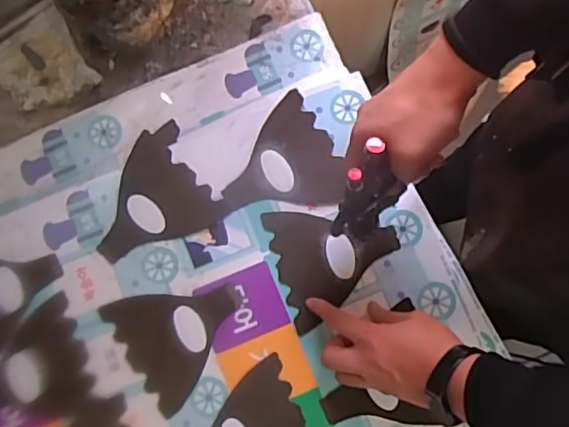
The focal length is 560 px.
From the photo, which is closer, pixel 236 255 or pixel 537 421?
pixel 537 421

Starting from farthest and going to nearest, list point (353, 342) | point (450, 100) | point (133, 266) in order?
point (133, 266), point (353, 342), point (450, 100)

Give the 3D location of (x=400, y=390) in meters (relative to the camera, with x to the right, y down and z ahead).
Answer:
(0.105, 0.162, 0.508)

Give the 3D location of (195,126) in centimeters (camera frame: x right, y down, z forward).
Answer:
(-10.1, -9.8, 63.3)

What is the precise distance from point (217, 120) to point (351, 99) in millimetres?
151

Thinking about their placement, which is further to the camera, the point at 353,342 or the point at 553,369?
the point at 353,342

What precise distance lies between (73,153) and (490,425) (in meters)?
0.503

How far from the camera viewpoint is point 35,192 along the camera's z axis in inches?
24.24

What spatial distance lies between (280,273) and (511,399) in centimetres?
25.1

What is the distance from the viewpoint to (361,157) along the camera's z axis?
442 millimetres

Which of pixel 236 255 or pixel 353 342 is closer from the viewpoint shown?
pixel 353 342

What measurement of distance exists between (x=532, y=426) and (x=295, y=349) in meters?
0.234

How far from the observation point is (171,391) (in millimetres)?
563

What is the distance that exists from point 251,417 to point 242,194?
0.751 feet

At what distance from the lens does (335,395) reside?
0.567m

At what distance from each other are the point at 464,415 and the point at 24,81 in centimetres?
58.1

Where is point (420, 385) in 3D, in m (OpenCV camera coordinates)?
(0.119, 0.149, 0.484)

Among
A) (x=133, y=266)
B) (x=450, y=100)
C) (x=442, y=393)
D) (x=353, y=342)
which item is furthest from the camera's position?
(x=133, y=266)

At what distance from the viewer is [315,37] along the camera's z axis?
2.114 feet

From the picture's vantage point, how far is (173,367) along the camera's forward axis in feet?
1.858

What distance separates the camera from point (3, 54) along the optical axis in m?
0.645

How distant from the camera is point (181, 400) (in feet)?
1.840

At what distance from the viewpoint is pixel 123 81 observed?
2.096 feet
